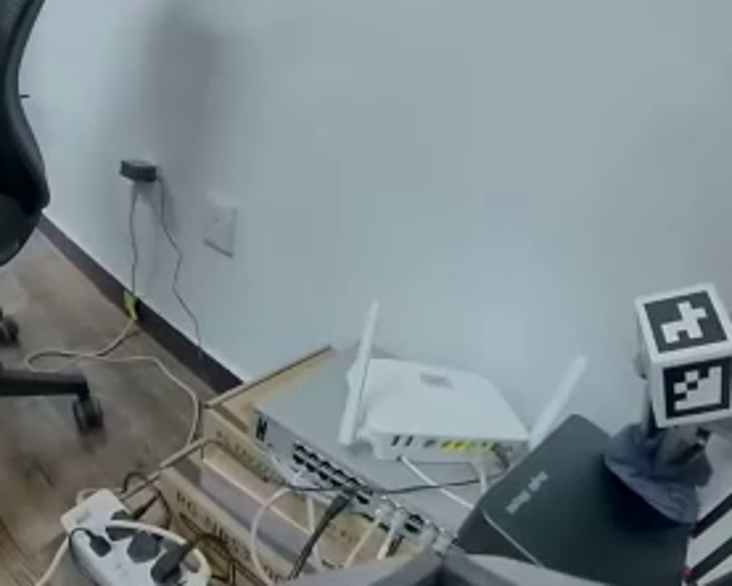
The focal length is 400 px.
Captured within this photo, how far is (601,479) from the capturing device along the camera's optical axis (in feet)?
1.043

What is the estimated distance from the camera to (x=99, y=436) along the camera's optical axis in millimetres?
735

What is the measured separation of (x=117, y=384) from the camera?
87.8 cm

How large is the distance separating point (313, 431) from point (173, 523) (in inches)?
11.50

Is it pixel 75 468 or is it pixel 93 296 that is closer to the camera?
pixel 75 468

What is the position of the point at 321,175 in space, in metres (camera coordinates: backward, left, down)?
(-0.625, 0.071, -0.182)

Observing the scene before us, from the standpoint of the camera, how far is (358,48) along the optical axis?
54.8cm

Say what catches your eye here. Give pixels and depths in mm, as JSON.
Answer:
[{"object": "cloth", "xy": [664, 471], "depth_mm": 294}, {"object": "router", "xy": [580, 502], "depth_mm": 279}]

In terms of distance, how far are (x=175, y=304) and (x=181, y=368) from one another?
0.159 m

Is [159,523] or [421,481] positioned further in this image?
[159,523]

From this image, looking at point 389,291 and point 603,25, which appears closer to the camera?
point 603,25

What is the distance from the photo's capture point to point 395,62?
1.715 feet

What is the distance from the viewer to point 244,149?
705 mm

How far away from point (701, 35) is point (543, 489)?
1.669 feet

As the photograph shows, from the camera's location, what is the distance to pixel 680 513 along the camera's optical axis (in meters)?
0.276

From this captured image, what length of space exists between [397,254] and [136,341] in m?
0.813

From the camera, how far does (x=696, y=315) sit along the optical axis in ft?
0.746

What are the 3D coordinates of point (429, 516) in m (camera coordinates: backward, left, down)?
(-0.296, -0.049, 0.186)
